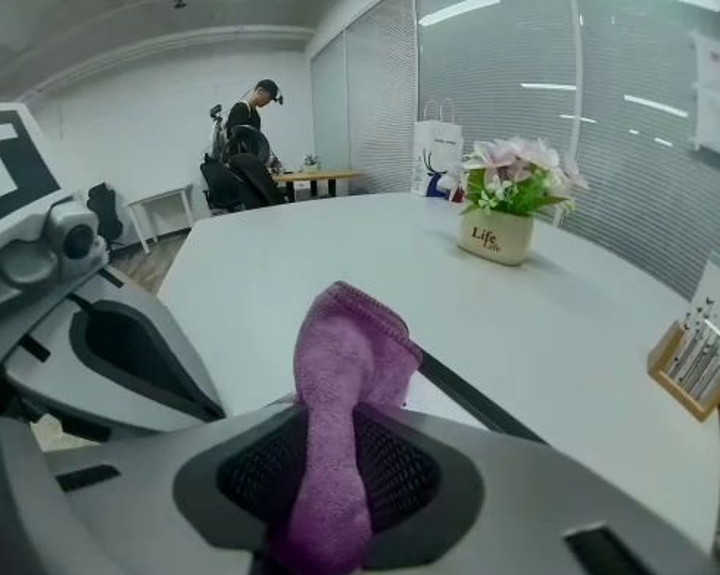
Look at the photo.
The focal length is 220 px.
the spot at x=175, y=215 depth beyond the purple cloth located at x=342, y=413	2705 mm
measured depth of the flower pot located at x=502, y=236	317 mm
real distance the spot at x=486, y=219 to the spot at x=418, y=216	246 mm
